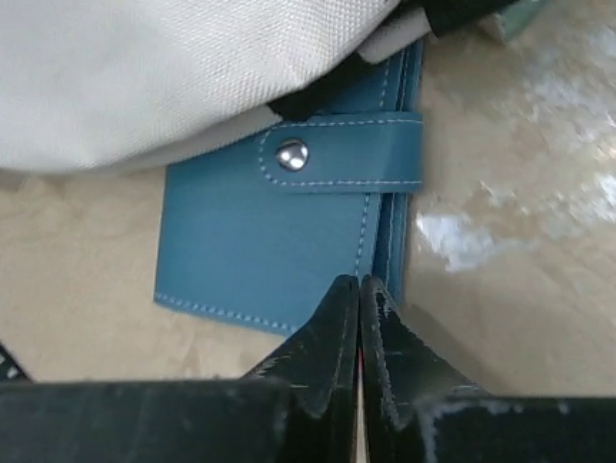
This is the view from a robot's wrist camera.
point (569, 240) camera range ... 5.6in
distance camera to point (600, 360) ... 5.5in
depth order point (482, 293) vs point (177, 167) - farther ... point (177, 167)
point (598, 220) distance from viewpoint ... 5.5in
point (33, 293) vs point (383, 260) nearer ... point (383, 260)
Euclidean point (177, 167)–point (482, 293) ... 4.0in
